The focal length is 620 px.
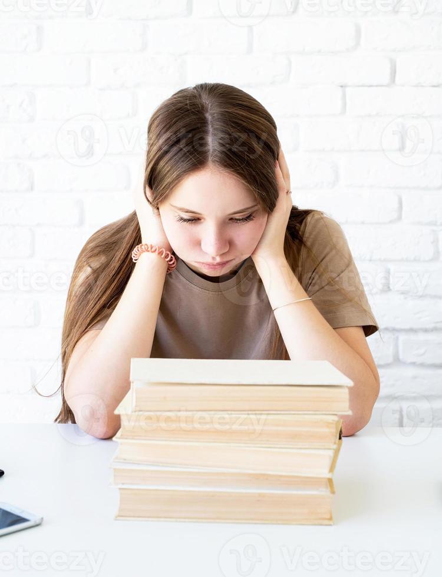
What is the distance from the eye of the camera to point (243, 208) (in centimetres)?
94

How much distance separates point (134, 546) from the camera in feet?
1.77

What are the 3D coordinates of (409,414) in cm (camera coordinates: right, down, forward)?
(51, 34, 166)

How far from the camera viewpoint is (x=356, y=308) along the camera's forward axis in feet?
3.63

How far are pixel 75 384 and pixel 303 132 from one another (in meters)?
0.91

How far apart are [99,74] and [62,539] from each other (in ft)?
4.25

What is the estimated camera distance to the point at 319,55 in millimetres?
1550

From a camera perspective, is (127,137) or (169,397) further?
(127,137)

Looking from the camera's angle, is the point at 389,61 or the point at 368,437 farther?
the point at 389,61

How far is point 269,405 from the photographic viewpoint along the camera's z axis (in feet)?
1.85

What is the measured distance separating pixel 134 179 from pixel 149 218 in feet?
1.73

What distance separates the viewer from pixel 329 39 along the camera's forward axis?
155 centimetres

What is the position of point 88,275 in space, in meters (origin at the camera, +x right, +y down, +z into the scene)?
(-0.25, -0.02, 1.16)

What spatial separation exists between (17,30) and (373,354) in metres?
1.24

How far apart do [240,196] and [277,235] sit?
0.56 feet

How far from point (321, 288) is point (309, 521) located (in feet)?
2.01

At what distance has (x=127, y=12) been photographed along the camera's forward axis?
5.12 feet

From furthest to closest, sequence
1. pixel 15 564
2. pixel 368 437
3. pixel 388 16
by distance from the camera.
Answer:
pixel 388 16 → pixel 368 437 → pixel 15 564

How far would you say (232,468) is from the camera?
0.58 metres

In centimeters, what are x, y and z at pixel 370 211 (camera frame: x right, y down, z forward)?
(38, -20, 156)

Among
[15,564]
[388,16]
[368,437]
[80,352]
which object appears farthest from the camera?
[388,16]

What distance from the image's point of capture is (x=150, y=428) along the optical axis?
1.88 feet

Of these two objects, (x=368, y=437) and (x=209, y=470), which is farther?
(x=368, y=437)
